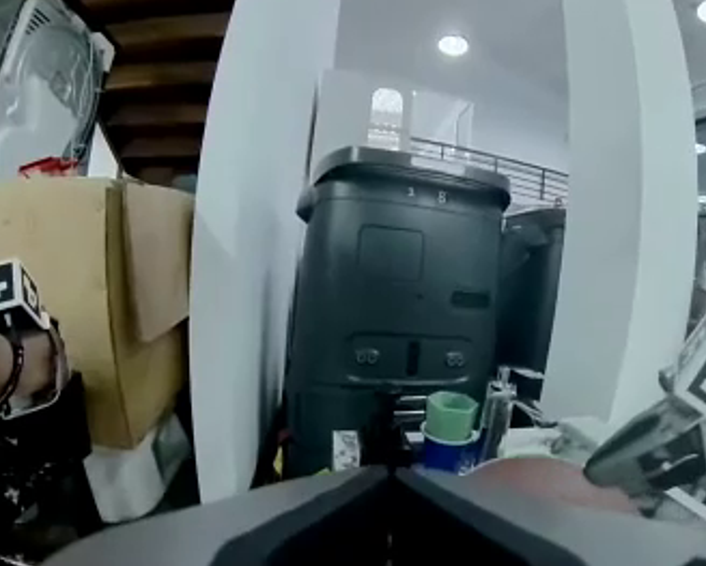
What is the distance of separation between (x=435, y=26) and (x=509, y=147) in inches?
73.46

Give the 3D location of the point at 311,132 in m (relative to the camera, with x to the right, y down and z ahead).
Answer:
(-0.255, -0.889, 1.851)

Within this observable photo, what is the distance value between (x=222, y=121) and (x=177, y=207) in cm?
20.8

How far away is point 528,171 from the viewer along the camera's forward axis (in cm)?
410.4

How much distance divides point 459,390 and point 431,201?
0.498m

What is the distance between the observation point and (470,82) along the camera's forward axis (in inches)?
133.71

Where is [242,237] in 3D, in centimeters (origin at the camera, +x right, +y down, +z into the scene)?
(-24.7, -10.2, 71.4)

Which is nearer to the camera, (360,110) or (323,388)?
(323,388)

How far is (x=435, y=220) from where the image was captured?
77.6cm

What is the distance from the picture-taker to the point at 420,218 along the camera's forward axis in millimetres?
771

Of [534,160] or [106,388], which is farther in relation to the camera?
[534,160]

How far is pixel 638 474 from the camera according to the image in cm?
19.6

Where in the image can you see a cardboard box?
[54,289]

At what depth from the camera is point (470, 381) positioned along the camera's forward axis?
2.648 feet

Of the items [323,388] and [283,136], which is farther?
[283,136]

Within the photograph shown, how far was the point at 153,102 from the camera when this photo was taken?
187.0 cm

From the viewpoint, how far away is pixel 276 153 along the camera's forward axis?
0.979 meters

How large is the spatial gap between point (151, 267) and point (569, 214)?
90.3cm
